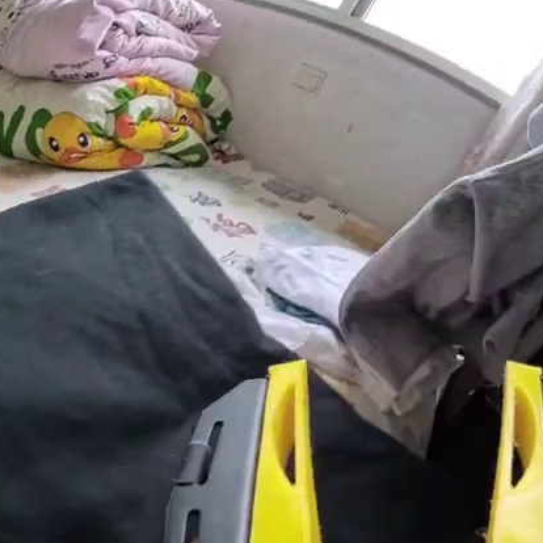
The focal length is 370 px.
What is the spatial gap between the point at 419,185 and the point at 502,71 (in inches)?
20.28

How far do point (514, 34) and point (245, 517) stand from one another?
57.54 inches

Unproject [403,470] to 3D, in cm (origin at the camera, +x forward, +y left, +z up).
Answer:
(19.8, -7.8, -12.5)

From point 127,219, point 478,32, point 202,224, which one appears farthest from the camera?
point 478,32

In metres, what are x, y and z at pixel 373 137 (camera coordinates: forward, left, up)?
(1.135, -0.297, 0.440)

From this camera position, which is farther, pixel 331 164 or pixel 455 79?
pixel 331 164

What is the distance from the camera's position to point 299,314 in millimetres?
595

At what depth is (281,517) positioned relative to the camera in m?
0.063

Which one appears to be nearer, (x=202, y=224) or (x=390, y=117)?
(x=202, y=224)

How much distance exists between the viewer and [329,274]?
26.95 inches

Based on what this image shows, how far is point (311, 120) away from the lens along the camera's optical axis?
1202mm

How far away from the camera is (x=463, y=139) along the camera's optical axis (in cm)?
100.9

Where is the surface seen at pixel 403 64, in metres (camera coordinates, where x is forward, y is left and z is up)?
(1.031, -0.351, 0.663)

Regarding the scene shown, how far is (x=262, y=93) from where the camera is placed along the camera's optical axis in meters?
1.236

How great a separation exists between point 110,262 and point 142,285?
3.2cm

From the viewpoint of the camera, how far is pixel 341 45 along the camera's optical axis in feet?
3.570

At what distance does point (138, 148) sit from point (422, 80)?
2.724 feet

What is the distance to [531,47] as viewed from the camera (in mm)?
932

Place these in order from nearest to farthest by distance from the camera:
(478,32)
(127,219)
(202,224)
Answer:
(127,219), (202,224), (478,32)

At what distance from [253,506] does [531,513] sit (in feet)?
0.189

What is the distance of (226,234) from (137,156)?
376 millimetres

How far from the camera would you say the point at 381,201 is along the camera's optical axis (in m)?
1.179
